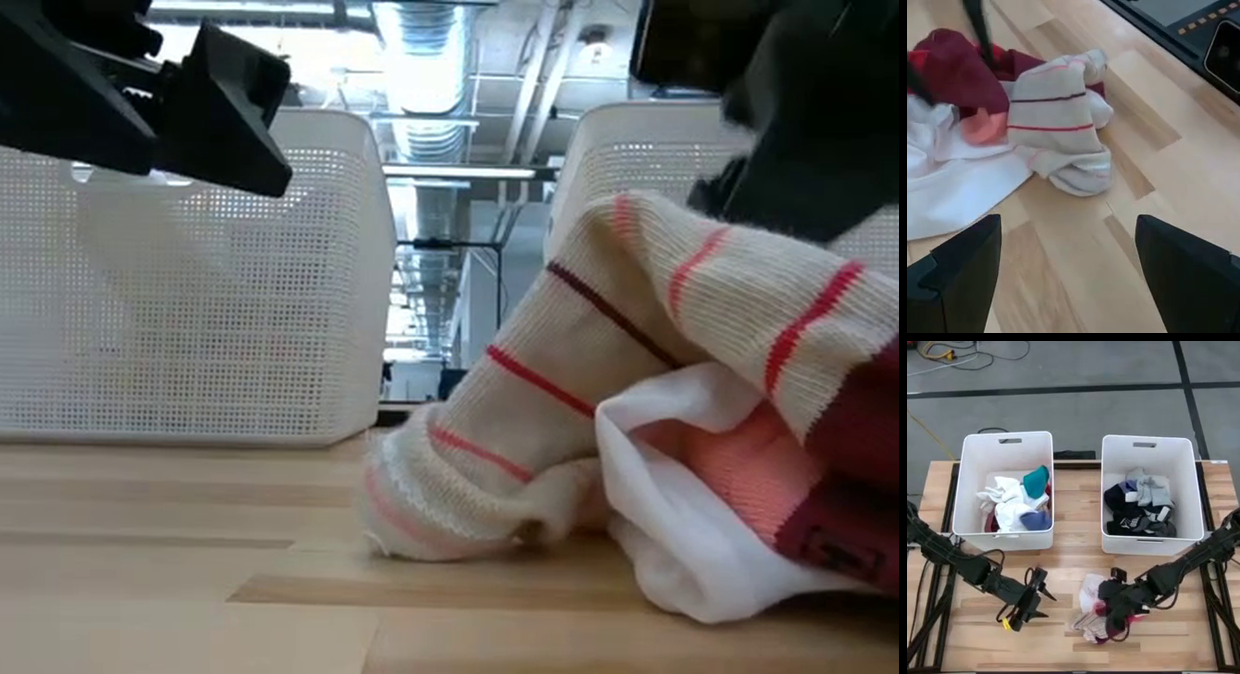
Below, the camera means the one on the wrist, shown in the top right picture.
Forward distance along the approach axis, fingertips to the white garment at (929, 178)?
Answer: approx. 13.2 cm
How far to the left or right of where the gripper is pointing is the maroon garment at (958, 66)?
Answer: left by 7.0 cm
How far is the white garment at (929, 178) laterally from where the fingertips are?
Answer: left by 9.9 cm
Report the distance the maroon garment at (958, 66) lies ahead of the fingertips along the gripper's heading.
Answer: approx. 13.6 cm
